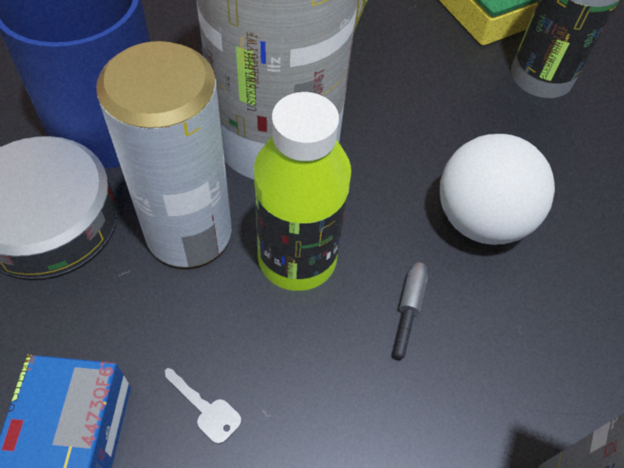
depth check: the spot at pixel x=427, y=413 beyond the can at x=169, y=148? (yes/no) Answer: Yes
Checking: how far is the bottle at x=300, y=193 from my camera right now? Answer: 12.0 inches
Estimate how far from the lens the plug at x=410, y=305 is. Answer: 14.5 inches
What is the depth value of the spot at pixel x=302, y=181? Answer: 11.8 inches
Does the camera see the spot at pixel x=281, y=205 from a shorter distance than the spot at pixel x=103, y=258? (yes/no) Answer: Yes
